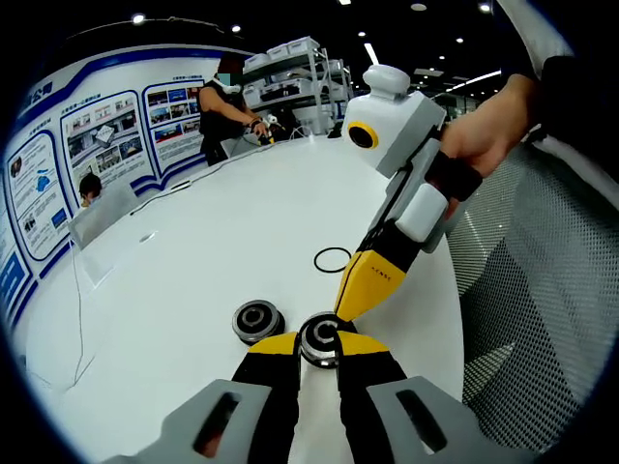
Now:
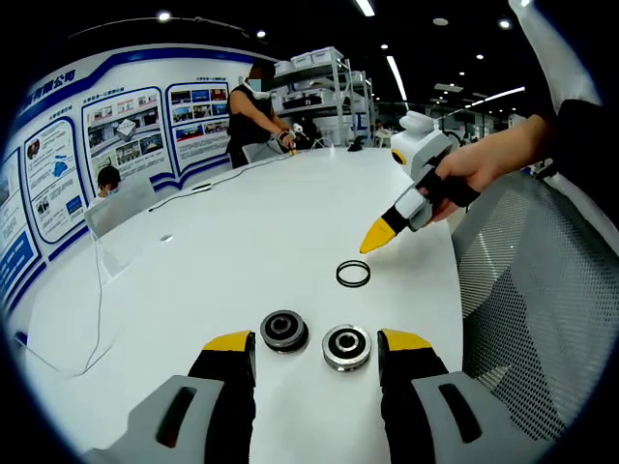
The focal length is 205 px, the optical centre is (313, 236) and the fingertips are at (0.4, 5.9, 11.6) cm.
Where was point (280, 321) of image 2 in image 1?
[252, 313]
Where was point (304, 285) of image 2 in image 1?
[280, 273]
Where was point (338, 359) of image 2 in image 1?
[318, 352]
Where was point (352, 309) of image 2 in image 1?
[331, 295]
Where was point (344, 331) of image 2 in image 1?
[323, 319]
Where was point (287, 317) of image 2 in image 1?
[260, 308]
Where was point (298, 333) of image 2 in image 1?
[272, 325]
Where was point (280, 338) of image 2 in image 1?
[252, 332]
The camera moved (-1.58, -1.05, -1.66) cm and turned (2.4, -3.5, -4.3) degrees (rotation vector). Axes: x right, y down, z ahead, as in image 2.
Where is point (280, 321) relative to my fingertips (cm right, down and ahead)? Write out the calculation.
Match in image 1: (252, 313)
Lens distortion: too large to triangulate
Estimated depth ≈ 17.7 cm
Right of the camera ≈ -3.0 cm
Down from the camera ≈ 7.9 cm
Offset = (right, down, depth) − fingertips = (-3.0, 7.9, 17.7) − (0.4, 5.9, 11.6) = (-3.4, 2.0, 6.1) cm
If I closed now, would that point be between the fingertips? no
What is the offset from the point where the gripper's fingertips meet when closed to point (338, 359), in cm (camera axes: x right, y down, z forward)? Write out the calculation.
Match in image 1: (318, 352)
Lens distortion: too large to triangulate
Estimated depth ≈ 13.9 cm
Right of the camera ≈ 2.0 cm
Down from the camera ≈ 9.6 cm
Offset = (right, down, depth) − fingertips = (2.0, 9.6, 13.9) − (0.4, 5.9, 11.6) = (1.6, 3.7, 2.3) cm
If I closed now, would that point be between the fingertips? no
